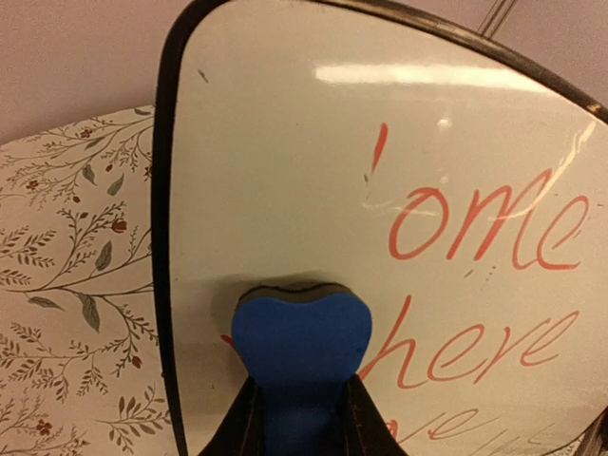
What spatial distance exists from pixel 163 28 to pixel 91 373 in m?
0.37

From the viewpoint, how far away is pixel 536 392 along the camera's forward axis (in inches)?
5.68

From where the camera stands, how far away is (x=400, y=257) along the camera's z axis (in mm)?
96

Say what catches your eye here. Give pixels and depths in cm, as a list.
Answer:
- whiteboard [313,161]: 8.1 cm
- eraser [299,342]: 8.1 cm

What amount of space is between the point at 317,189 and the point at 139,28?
0.35 m

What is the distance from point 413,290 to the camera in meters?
0.10

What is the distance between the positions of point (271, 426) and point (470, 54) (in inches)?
4.49

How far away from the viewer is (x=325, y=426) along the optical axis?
67 millimetres

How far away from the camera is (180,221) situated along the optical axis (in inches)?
3.32

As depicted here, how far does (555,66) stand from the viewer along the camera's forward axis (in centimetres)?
47.4

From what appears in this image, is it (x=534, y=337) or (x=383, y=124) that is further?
(x=534, y=337)

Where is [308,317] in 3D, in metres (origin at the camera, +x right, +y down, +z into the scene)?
(0.002, 0.024, 0.082)

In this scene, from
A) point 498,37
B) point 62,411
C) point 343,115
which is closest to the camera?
point 343,115

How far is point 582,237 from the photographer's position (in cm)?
10.0

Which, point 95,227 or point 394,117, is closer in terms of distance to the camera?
point 394,117

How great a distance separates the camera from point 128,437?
0.19 metres

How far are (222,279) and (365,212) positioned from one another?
0.149 ft

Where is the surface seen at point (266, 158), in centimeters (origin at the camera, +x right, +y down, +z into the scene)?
(-0.9, -1.6, 8.0)
